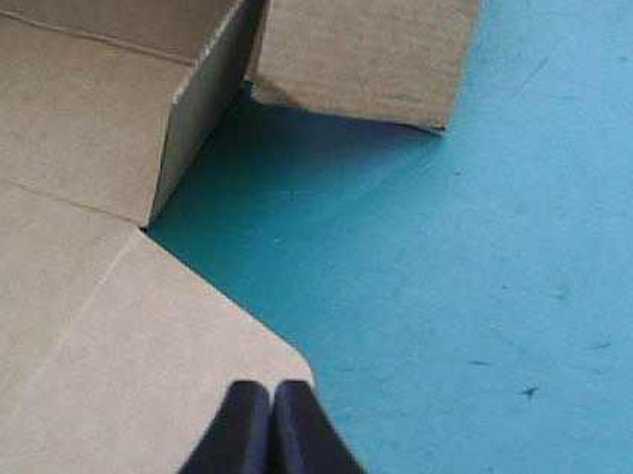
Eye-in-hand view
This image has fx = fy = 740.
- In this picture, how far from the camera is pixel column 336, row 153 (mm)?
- roughly 337 mm
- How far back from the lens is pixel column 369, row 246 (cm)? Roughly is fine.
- roughly 31 cm
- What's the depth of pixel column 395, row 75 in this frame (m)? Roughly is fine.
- roughly 0.30 m
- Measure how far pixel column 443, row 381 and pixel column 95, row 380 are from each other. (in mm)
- roughly 128 mm
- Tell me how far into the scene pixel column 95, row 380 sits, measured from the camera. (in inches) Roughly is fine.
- roughly 11 in
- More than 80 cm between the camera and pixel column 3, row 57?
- no
